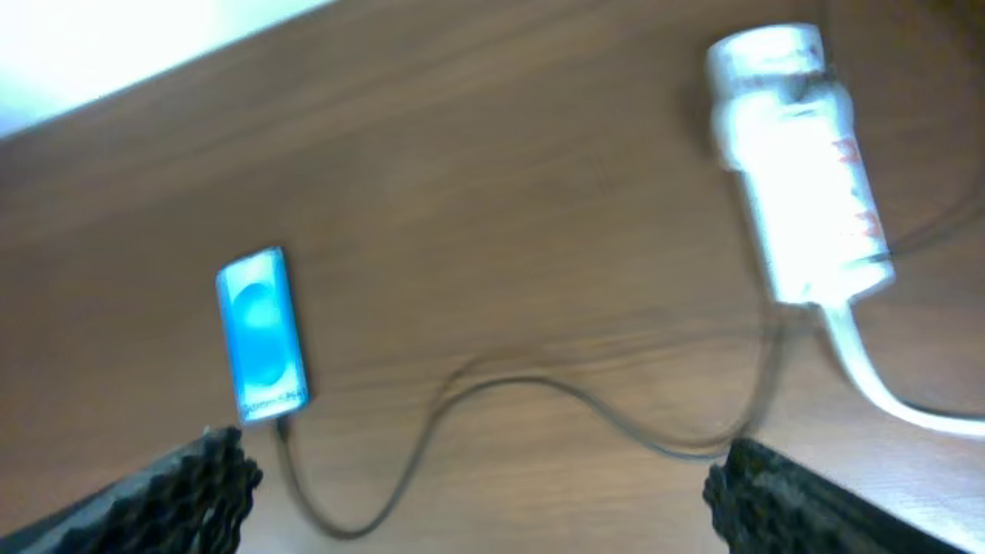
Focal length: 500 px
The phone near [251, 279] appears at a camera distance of 496 mm.
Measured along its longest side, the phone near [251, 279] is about 160 mm.
